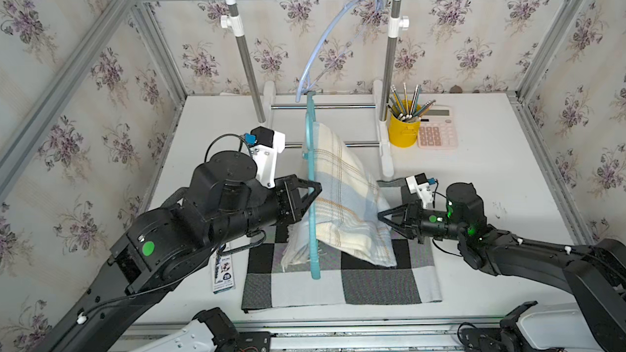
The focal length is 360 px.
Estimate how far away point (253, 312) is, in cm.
79.6
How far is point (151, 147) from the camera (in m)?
1.081
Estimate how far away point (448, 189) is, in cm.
71.2
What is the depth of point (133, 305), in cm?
37.9
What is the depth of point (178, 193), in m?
0.442
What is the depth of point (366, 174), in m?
0.817
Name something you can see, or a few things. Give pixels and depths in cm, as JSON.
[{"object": "pencils in cup", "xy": [404, 109], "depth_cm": 106.5}, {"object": "yellow pencil cup", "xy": [401, 133], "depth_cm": 103.7}]
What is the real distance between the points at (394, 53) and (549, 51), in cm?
56.6
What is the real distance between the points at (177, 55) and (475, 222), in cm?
99.9
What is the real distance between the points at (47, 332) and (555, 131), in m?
1.368
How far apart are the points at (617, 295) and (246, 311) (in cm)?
68.2
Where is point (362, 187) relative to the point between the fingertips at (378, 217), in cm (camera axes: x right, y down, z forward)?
-3.9, -7.5, -4.1
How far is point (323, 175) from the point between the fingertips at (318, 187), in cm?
9.5
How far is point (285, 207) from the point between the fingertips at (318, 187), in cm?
10.5
